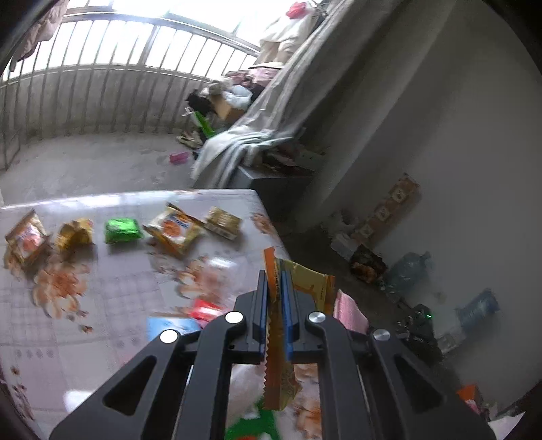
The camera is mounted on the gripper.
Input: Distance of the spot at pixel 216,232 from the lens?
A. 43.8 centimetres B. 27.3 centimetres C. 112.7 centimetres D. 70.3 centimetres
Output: A.
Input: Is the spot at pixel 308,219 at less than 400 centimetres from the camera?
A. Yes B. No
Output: A.
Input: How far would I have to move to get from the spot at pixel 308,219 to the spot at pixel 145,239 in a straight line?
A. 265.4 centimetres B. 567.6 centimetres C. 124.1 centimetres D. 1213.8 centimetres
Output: C.
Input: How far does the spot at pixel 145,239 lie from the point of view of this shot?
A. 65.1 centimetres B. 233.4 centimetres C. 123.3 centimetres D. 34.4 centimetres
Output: D.
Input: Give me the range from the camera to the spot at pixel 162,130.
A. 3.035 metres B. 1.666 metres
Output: B.
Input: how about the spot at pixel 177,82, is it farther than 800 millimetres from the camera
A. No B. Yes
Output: B.
